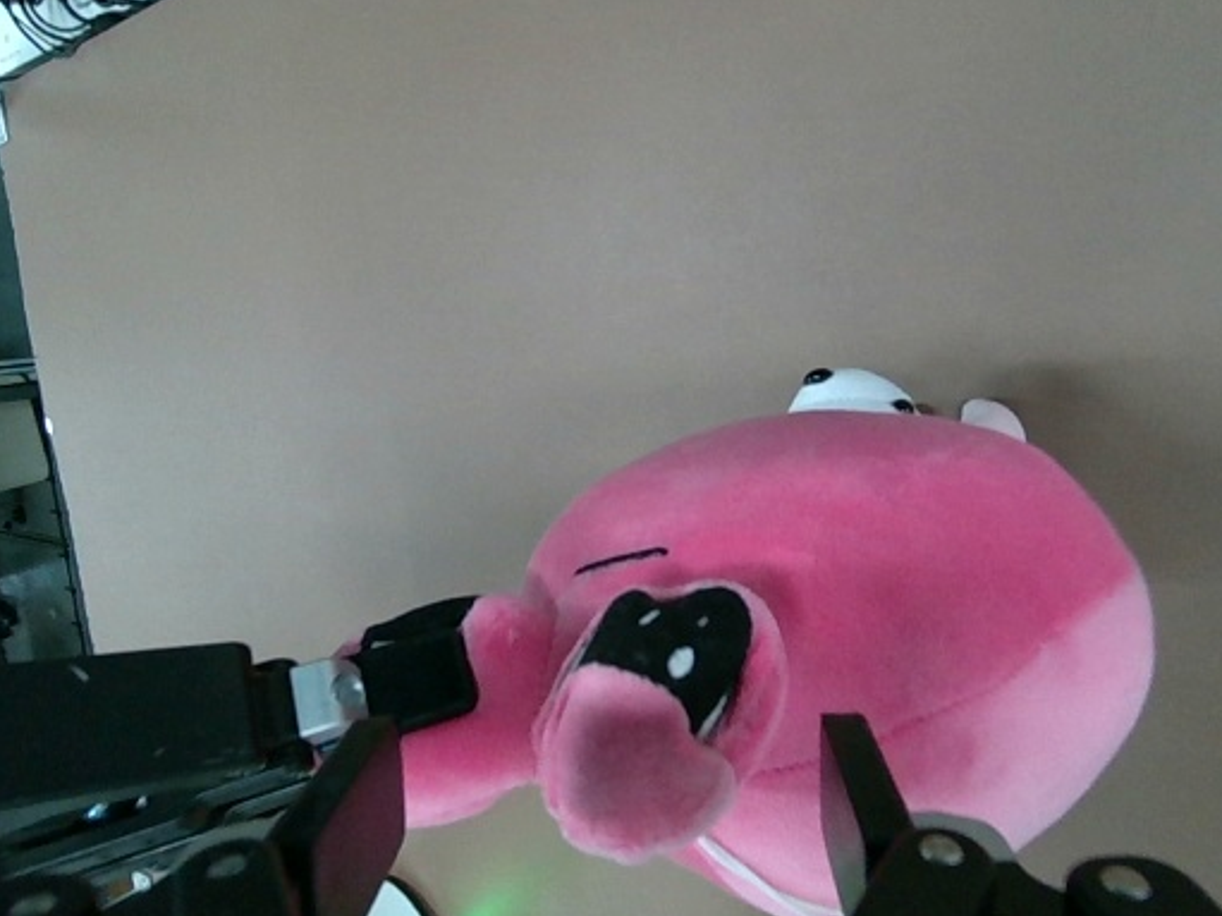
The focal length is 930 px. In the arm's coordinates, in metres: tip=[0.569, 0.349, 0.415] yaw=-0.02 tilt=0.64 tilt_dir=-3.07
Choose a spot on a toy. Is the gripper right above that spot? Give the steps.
Toy: at (852, 551)
Spot straight below the gripper: (669, 707)
Gap right in the image ≈ 0.015 m
Gap up in the image ≈ 0.021 m
Image right, in the arm's axes = (cos(yaw), sin(yaw)) = (cos(-0.02), sin(-0.02)) = (1.000, -0.020)
Image up, in the arm's axes = (-sin(yaw), cos(yaw)) = (0.020, 1.000)
Move = gap right × image right + gap up × image up = 0.015 × (1.000, -0.020) + 0.021 × (0.020, 1.000) = (0.015, 0.021) m
Goal = tip + move = (0.569, 0.349) + (0.015, 0.021) = (0.584, 0.370) m
Length of the move = √(0.015² + 0.021²) = 0.026 m
Lined up (within 0.02 m)? 0.026 ≥ 0.02, so no
